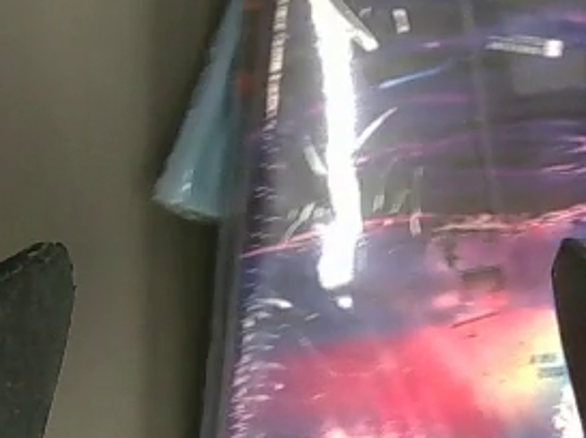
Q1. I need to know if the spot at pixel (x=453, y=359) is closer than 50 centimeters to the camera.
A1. yep

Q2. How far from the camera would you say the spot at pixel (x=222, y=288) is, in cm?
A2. approximately 20.1 centimeters

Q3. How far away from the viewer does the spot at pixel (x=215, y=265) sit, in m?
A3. approximately 0.221 meters

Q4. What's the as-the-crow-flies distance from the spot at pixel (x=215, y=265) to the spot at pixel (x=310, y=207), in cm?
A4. approximately 3.6 centimeters

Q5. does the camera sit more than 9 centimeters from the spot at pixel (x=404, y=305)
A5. yep

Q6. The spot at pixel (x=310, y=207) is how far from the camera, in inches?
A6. approximately 7.8 inches

